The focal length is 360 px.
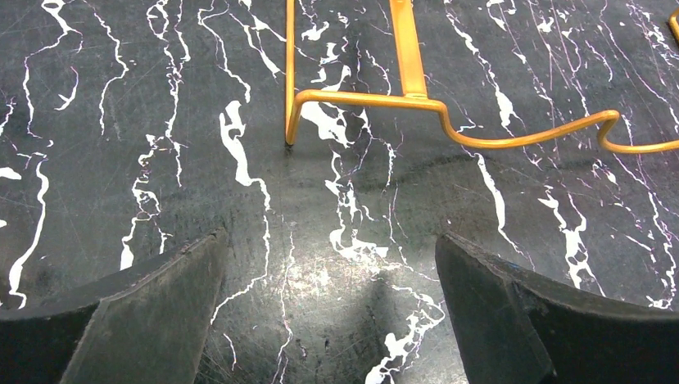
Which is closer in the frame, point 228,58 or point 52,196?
point 52,196

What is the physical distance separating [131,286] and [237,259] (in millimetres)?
83

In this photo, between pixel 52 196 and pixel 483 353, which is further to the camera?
pixel 52 196

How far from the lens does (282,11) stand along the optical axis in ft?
0.76

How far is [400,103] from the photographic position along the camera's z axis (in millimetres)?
162

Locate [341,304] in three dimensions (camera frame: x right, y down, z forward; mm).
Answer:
(1, 54, 170)

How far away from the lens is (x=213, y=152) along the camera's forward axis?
0.610ft

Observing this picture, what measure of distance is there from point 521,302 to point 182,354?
0.10 metres

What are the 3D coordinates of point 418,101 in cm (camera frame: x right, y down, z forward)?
(3.6, -4.2, 16.3)

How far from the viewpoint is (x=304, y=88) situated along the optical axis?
0.698ft

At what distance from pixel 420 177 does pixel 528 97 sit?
11.2 cm

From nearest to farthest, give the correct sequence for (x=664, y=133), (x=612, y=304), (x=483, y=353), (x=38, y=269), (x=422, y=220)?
(x=612, y=304) → (x=483, y=353) → (x=38, y=269) → (x=422, y=220) → (x=664, y=133)

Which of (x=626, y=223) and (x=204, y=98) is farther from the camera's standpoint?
(x=626, y=223)

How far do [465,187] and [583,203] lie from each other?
81 mm

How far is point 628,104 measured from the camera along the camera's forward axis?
0.27 metres

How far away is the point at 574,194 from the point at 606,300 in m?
0.17

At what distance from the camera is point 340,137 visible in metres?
0.20

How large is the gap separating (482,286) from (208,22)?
8.39 inches

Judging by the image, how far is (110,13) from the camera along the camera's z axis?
0.20 meters

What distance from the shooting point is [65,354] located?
0.06 meters

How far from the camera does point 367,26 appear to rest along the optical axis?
0.24m

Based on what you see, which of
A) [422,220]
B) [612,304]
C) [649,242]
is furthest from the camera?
[649,242]

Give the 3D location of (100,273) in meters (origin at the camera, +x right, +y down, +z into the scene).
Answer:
(-0.106, 0.036, 0.154)
